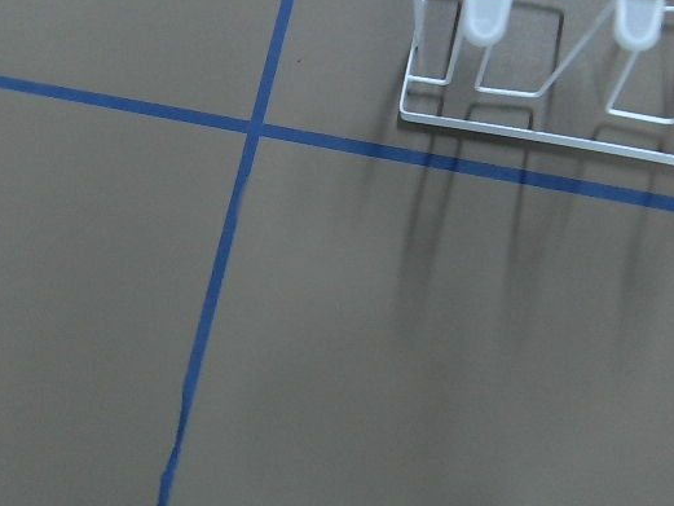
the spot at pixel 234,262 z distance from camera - 17.0 inches
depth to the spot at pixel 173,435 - 16.6 inches
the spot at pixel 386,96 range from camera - 16.9 inches
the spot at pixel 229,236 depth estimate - 17.1 inches
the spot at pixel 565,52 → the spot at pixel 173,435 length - 15.1 inches
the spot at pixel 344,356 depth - 16.2 inches
